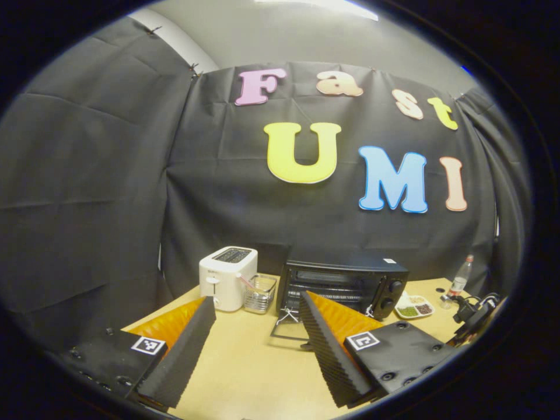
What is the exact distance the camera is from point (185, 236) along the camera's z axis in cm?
85.2

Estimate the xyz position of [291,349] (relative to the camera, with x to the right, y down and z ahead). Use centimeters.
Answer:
(4.9, 38.7, 33.9)

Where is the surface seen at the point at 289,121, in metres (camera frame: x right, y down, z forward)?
(0.064, -0.500, 0.839)

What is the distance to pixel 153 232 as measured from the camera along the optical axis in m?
0.729

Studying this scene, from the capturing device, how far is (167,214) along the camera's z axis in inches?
33.33

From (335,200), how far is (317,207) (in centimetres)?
8.9

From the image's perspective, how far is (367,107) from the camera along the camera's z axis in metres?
0.770

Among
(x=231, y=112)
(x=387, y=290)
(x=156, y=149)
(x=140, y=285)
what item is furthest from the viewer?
(x=231, y=112)

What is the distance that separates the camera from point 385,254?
748 millimetres

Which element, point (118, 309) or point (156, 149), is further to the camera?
point (156, 149)

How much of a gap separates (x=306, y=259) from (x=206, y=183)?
652 mm

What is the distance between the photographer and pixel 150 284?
0.675 meters

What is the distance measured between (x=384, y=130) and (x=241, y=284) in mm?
993

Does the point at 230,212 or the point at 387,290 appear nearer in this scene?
the point at 387,290

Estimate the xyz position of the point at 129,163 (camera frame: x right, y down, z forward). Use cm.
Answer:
(-62.4, -23.6, 57.3)

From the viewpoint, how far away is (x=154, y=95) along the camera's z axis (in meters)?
0.634

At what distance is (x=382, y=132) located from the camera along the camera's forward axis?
76.0 centimetres

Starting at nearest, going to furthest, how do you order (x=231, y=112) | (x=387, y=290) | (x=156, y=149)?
(x=387, y=290)
(x=156, y=149)
(x=231, y=112)

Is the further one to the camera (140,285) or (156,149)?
(156,149)

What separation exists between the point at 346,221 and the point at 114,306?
43.70 inches

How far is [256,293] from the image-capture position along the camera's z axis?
0.504m

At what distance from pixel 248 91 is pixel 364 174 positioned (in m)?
0.838

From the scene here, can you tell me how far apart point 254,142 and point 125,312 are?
1.115 m
